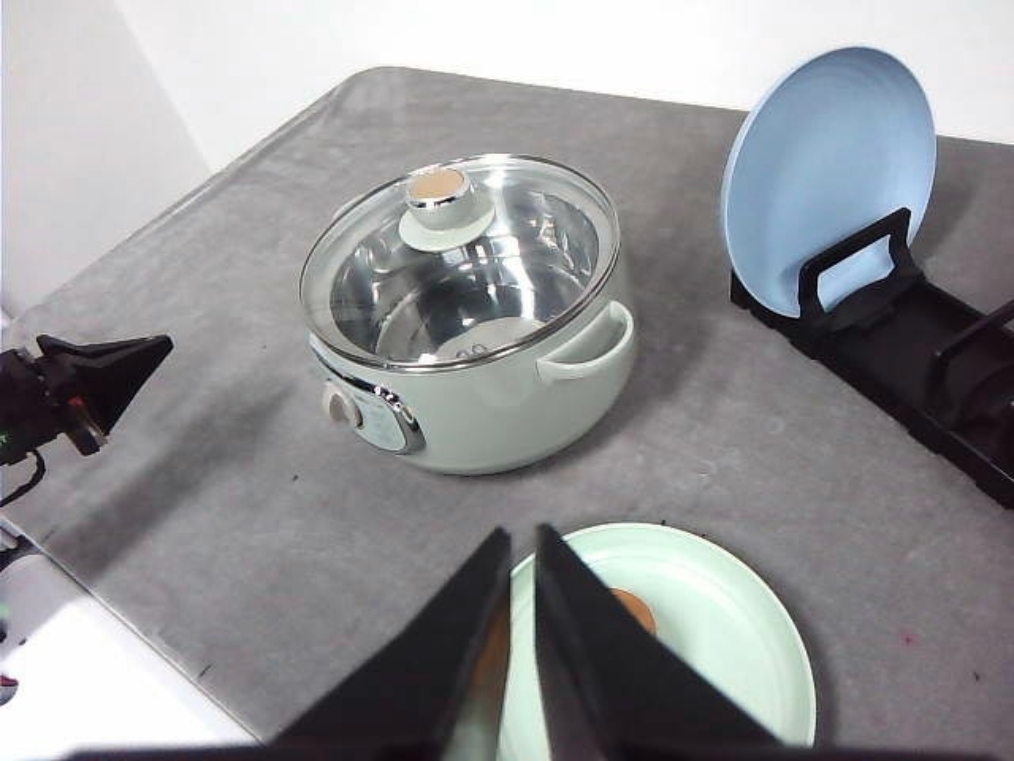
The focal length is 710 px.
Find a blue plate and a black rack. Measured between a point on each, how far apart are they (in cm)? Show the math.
Blue plate: at (835, 151), depth ≈ 55.5 cm
Black rack: at (903, 363), depth ≈ 54.0 cm
Offset across the image ≈ 17.0 cm
Depth offset = 55.5 − 54.0 = 1.5 cm
Straight-line distance = √(offset across the image² + depth offset²) = √(17.0² + 1.5²) = 17.1 cm
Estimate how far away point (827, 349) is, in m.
0.55
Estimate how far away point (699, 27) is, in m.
0.80
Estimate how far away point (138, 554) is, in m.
0.57
